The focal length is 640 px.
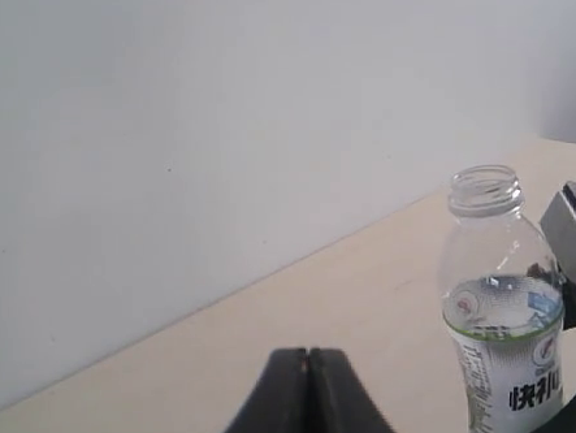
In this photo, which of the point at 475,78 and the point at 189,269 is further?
the point at 475,78

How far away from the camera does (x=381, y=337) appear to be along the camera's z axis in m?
0.632

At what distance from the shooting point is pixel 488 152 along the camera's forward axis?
0.975 meters

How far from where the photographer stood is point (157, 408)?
593 mm

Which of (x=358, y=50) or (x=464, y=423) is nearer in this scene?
(x=464, y=423)

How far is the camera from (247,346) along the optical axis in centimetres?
65.8

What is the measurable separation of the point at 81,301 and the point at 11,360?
0.266ft

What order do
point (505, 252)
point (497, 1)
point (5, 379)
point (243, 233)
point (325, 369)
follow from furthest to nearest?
point (497, 1) > point (243, 233) > point (5, 379) > point (505, 252) > point (325, 369)

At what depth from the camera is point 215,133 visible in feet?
2.217

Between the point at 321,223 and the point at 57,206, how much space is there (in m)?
0.332

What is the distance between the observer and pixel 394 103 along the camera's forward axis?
0.826 m

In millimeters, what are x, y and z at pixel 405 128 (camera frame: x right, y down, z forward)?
(156, -118, 851)

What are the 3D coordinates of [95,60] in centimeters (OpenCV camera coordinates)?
(-17.1, -13.9, 58.0)

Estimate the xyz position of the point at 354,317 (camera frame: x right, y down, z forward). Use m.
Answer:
(0.070, 0.107, 0.670)

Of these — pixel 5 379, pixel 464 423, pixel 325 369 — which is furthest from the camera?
pixel 5 379

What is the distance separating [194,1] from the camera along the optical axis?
0.622 m

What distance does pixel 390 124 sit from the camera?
832mm

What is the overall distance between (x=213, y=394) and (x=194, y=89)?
299mm

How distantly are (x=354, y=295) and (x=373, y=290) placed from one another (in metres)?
0.023

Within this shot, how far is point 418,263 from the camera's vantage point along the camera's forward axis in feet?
2.459

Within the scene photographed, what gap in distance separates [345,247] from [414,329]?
8.08 inches

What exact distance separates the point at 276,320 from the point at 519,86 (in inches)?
22.03

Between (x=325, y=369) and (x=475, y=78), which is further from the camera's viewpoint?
(x=475, y=78)
